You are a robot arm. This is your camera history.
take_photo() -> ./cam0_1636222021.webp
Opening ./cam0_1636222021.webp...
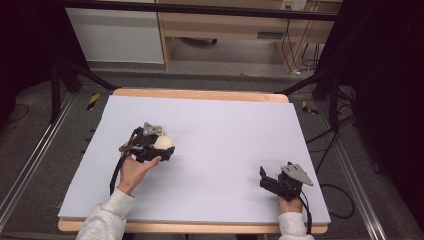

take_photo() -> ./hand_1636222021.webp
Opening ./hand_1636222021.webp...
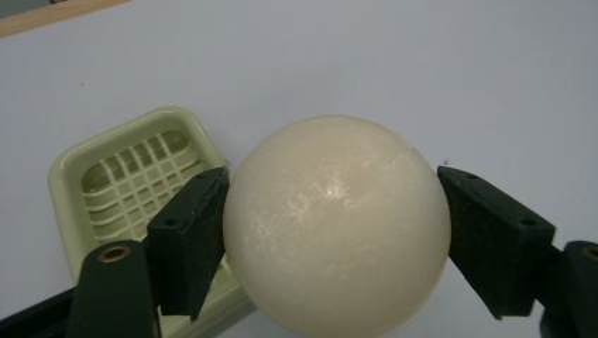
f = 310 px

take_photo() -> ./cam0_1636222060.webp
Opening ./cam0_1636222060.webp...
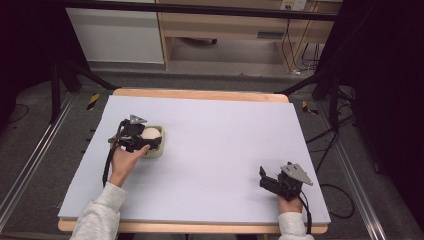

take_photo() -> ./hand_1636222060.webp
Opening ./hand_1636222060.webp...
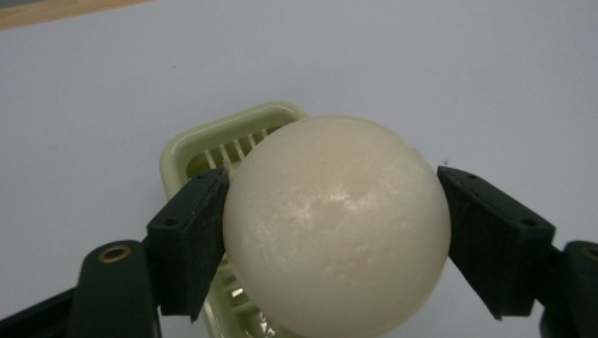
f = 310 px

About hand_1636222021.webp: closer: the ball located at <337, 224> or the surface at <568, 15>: the ball located at <337, 224>
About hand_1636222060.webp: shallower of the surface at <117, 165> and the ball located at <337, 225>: the ball located at <337, 225>
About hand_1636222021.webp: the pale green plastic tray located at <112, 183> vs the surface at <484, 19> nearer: the pale green plastic tray located at <112, 183>
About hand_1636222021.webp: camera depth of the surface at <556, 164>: 20.2 centimeters
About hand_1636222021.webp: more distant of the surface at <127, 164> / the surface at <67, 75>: the surface at <67, 75>
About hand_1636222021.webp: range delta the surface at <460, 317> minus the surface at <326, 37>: -11.0 centimeters
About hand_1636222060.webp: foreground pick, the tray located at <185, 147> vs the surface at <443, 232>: the surface at <443, 232>
